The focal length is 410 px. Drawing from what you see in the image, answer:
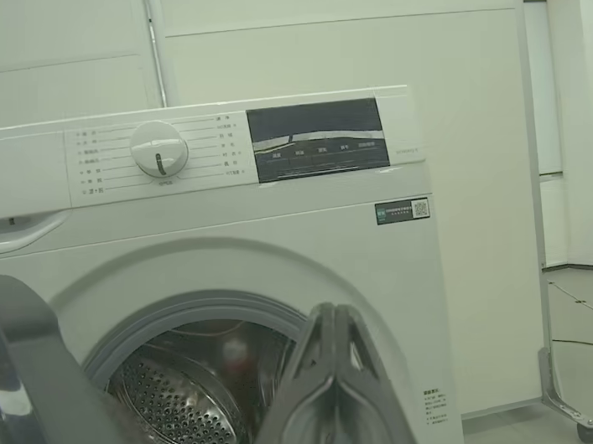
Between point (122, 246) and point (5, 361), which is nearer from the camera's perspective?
point (5, 361)

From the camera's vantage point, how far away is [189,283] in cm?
42.9

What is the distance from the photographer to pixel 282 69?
102.3 centimetres

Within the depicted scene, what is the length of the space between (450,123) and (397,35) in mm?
254

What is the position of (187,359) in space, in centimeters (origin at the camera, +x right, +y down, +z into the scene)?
(-18.4, 23.6, 68.9)

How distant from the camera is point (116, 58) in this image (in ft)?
3.393

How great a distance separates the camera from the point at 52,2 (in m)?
1.019

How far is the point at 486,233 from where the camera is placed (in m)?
1.058

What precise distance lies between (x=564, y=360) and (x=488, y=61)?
1161 mm

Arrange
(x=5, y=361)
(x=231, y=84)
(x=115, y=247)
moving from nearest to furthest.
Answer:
1. (x=5, y=361)
2. (x=115, y=247)
3. (x=231, y=84)

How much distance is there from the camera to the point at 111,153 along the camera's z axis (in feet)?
1.355

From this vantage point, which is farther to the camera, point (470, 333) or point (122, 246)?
point (470, 333)

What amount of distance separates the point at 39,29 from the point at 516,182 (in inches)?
48.09

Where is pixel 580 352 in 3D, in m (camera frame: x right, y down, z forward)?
(1.151, 0.521, 1.504)

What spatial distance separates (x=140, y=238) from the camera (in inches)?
16.47

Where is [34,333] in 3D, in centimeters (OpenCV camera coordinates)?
(-9.5, 4.1, 15.0)

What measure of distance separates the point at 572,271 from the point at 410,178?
3121 mm

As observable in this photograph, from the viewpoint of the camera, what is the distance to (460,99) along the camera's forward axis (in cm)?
105.5

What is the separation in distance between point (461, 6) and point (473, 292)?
29.02 inches

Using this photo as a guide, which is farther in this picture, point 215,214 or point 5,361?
point 215,214

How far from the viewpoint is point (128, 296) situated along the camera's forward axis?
16.71 inches

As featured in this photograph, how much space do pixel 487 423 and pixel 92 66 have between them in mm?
1428

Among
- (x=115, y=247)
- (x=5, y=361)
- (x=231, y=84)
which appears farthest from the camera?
(x=231, y=84)
